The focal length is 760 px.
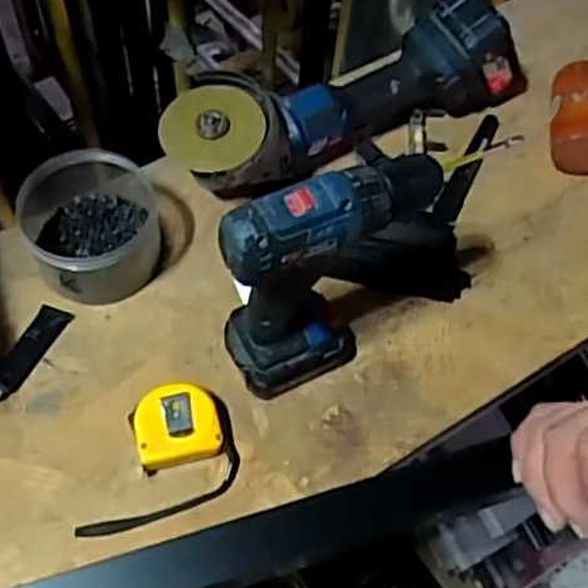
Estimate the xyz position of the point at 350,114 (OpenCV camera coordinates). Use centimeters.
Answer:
(5.3, -16.9, 72.8)

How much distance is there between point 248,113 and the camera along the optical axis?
2.200 feet

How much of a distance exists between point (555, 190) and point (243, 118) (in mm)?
328

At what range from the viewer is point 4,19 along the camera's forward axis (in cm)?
198.0

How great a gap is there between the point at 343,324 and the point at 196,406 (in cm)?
14.1

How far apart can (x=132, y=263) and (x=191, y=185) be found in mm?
127

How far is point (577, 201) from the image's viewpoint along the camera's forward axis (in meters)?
0.743

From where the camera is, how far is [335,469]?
0.609 meters

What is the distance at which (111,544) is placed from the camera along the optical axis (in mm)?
574

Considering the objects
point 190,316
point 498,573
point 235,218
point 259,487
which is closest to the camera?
point 235,218

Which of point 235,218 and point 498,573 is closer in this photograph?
point 235,218

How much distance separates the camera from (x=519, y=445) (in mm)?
434

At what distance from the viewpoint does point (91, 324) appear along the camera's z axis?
26.11 inches

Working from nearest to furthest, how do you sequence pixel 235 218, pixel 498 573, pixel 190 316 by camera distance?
pixel 235 218
pixel 190 316
pixel 498 573

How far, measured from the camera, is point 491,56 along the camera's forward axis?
0.728m

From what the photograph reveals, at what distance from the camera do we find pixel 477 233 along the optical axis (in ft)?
2.418

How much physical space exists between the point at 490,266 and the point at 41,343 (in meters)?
0.410

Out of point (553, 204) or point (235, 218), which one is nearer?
point (235, 218)

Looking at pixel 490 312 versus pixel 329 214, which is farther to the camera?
pixel 490 312

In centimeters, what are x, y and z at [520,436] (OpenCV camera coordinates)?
(12.7, 8.0, 43.1)

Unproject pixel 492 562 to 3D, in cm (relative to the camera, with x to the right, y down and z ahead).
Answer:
(25.9, 35.0, 99.7)

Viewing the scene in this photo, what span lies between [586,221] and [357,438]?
0.314 m

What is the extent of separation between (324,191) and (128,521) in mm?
296
